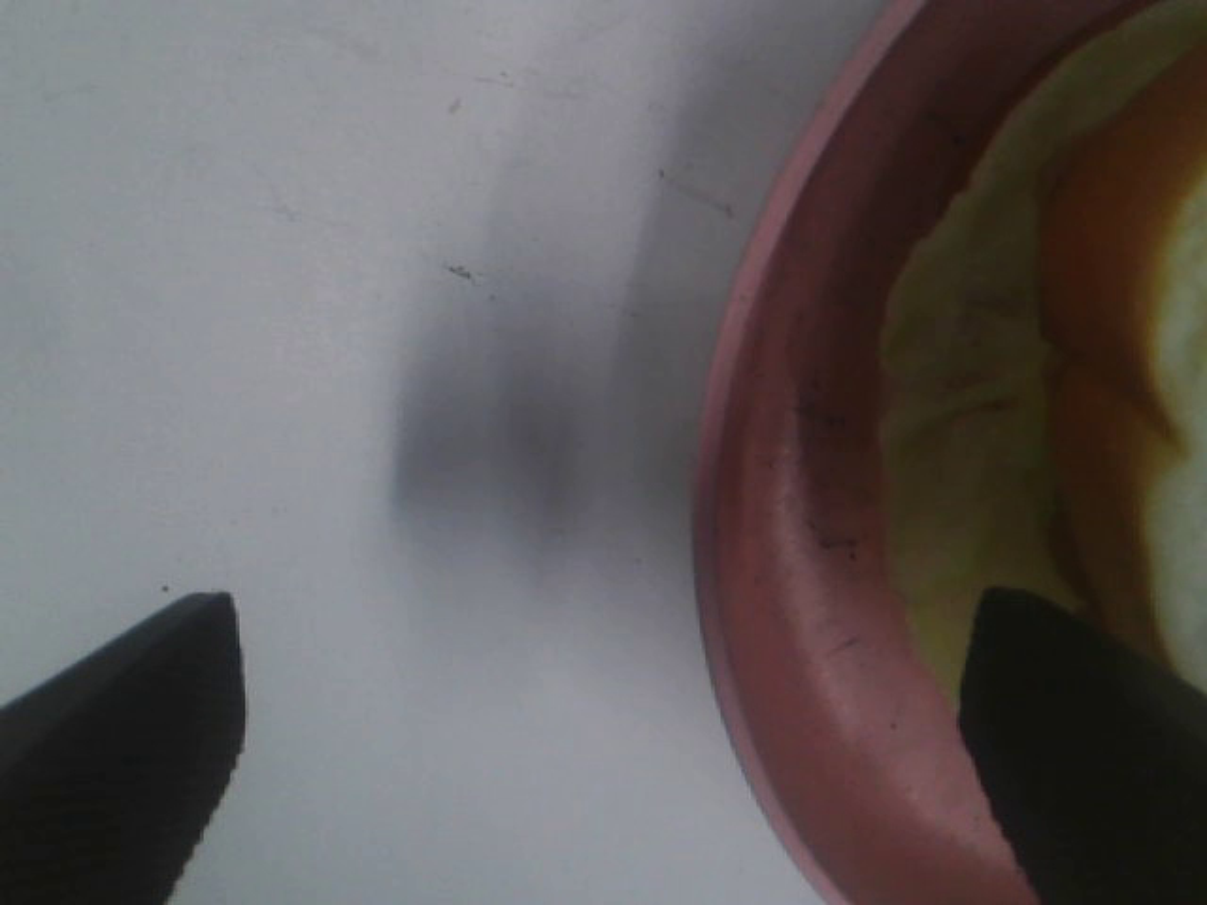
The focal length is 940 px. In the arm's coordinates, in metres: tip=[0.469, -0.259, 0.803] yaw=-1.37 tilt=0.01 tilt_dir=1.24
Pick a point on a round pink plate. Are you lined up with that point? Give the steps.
Round pink plate: at (774, 511)
Spot straight below the gripper: (601, 496)
Gap right in the picture ~ 0.028 m
Gap up in the picture ~ 0.002 m
Picture right, in the arm's axes = (cos(yaw), sin(yaw)) = (cos(-1.37), sin(-1.37)) = (0.199, -0.980)
Picture up, in the arm's axes = (-sin(yaw), cos(yaw)) = (0.980, 0.199)
Move = gap right * picture right + gap up * picture up = 0.028 * (0.199, -0.980) + 0.002 * (0.980, 0.199) = (0.008, -0.027) m
New position = tip + move = (0.469, -0.259) + (0.008, -0.027) = (0.477, -0.286) m
Distance to move = sqrt(0.008**2 + (-0.027)**2) = 0.028 m
Lined up (within 0.02 m)? 0.028 >= 0.02, so no
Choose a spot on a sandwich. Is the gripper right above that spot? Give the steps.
Sandwich: at (1057, 361)
Spot straight below the gripper: (601, 496)
Gap right in the picture ~ 0.057 m
Gap up in the picture ~ 0.036 m
Picture right, in the arm's axes = (cos(yaw), sin(yaw)) = (cos(-1.37), sin(-1.37)) = (0.199, -0.980)
Picture up, in the arm's axes = (-sin(yaw), cos(yaw)) = (0.980, 0.199)
Move = gap right * picture right + gap up * picture up = 0.057 * (0.199, -0.980) + 0.036 * (0.980, 0.199) = (0.047, -0.049) m
New position = tip + move = (0.469, -0.259) + (0.047, -0.049) = (0.516, -0.308) m
Distance to move = sqrt(0.047**2 + (-0.049)**2) = 0.068 m
Lined up (within 0.02 m)? 0.068 >= 0.02, so no
